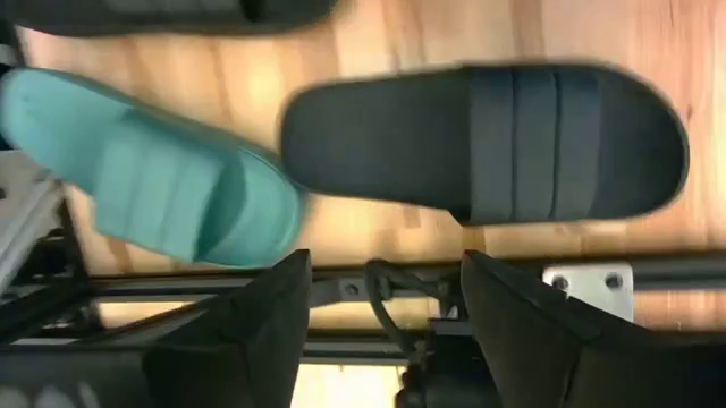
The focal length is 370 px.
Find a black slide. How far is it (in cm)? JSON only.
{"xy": [520, 143], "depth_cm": 18.5}
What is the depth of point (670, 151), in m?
0.198
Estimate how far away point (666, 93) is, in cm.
21.5
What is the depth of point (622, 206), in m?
0.209
